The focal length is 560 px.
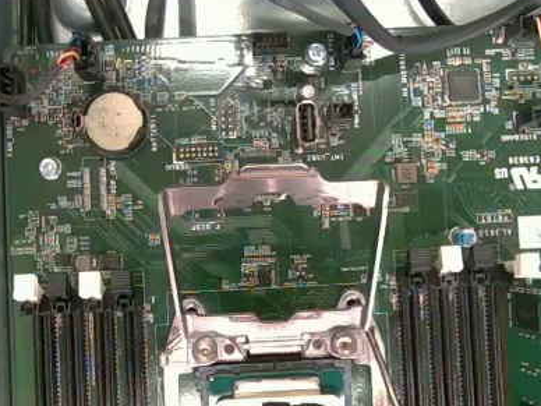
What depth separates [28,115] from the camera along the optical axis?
0.191 meters

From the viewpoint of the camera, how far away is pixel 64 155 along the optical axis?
19.1 centimetres

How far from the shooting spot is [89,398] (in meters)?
0.184

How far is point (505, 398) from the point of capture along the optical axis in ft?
0.604

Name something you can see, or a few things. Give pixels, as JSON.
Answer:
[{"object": "cpu cover", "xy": [275, 204]}]

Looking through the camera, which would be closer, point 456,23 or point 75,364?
point 75,364

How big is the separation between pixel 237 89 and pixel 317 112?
32 mm

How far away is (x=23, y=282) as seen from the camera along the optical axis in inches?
6.68

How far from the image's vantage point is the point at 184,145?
0.192 metres

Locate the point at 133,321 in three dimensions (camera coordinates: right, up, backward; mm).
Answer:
(-47, -40, -186)

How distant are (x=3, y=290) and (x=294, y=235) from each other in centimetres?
10.1

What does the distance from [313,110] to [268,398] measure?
0.095 meters

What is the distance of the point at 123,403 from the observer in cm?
18.4

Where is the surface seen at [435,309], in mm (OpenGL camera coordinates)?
(56, -36, -189)

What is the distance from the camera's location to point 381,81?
19.6cm

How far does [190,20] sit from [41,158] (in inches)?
2.98
